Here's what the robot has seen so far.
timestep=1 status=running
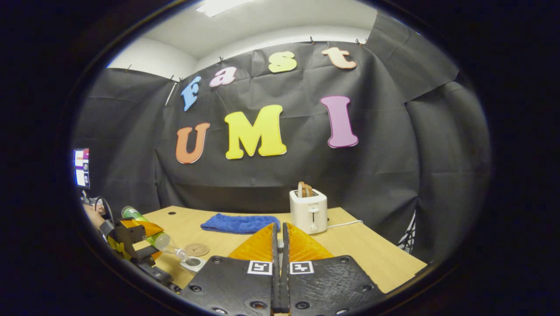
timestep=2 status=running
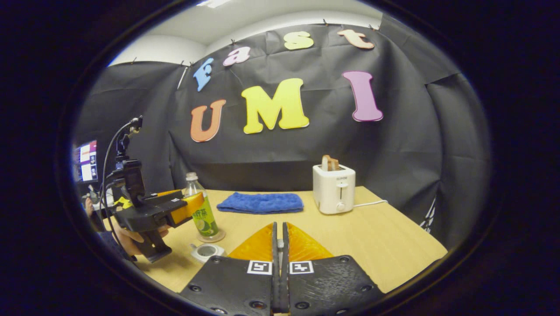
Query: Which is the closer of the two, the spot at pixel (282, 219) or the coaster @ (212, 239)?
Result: the coaster @ (212, 239)
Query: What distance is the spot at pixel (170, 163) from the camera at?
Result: 85.9 centimetres
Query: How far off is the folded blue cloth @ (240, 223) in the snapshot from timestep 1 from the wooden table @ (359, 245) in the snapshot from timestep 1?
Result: 50.4 centimetres
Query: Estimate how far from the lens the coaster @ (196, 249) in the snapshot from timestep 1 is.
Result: 33.0 centimetres
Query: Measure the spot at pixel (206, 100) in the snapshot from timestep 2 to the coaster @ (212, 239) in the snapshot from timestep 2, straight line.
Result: 98.1 centimetres
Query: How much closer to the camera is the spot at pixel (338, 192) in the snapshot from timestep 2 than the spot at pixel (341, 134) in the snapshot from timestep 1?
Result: 22.4 centimetres
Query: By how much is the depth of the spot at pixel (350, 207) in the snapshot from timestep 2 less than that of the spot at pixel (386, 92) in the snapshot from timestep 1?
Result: 11.1 centimetres
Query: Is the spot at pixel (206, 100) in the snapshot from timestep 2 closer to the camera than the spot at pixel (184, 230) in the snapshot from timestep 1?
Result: no
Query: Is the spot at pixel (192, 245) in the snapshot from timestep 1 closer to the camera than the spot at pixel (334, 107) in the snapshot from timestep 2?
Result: yes
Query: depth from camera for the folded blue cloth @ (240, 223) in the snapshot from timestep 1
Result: 57.0 centimetres
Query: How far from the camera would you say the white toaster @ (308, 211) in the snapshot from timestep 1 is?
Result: 45.7 centimetres
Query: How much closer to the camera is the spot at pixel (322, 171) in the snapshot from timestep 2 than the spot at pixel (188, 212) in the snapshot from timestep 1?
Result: 21.9 centimetres
